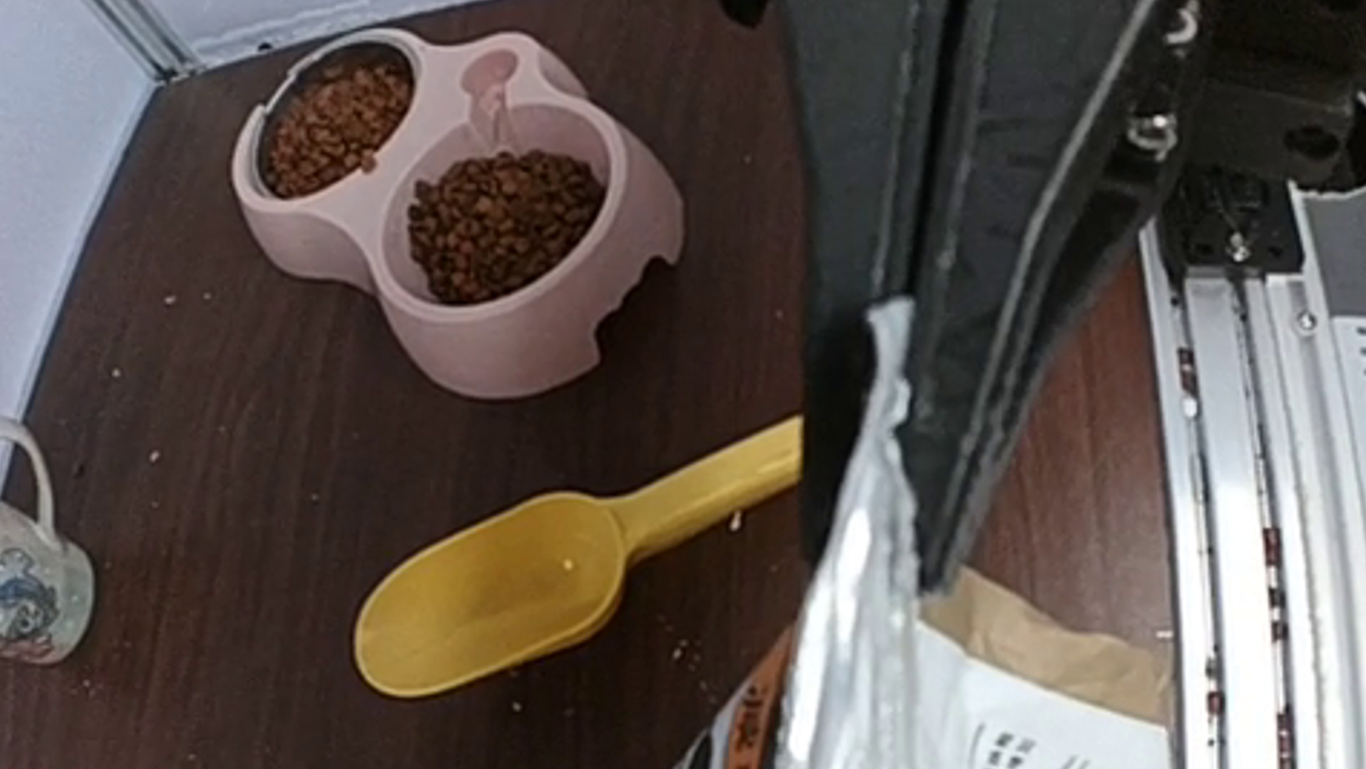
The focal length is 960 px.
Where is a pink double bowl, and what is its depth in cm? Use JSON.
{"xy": [500, 93], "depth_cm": 46.4}
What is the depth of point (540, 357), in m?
0.43
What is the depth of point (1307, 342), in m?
0.40
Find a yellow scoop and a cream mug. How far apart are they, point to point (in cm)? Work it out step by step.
Yellow scoop: at (515, 589), depth ≈ 37.9 cm
Cream mug: at (15, 575), depth ≈ 38.1 cm
Offset in the image plane ≈ 29.5 cm
Depth offset = 38.1 − 37.9 = 0.2 cm
Distance = √(offset in the image plane² + depth offset²) = √(29.5² + 0.2²) = 29.5 cm
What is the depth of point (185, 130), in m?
0.57
